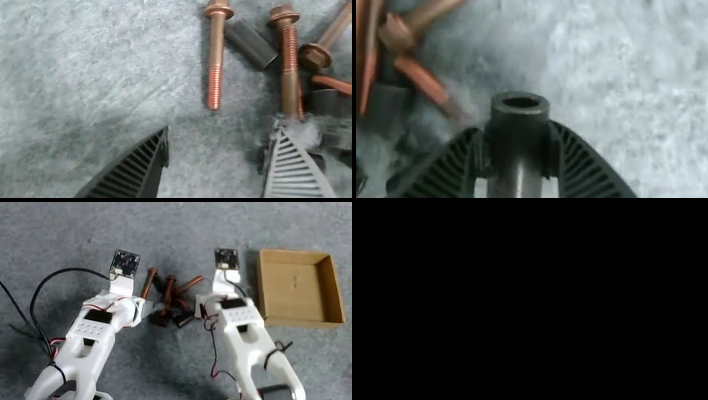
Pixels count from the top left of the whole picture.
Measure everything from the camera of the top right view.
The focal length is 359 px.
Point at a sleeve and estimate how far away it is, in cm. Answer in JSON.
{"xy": [513, 177], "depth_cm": 11.5}
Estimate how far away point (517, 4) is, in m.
0.152
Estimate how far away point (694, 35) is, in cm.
14.6
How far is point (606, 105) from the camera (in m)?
0.148
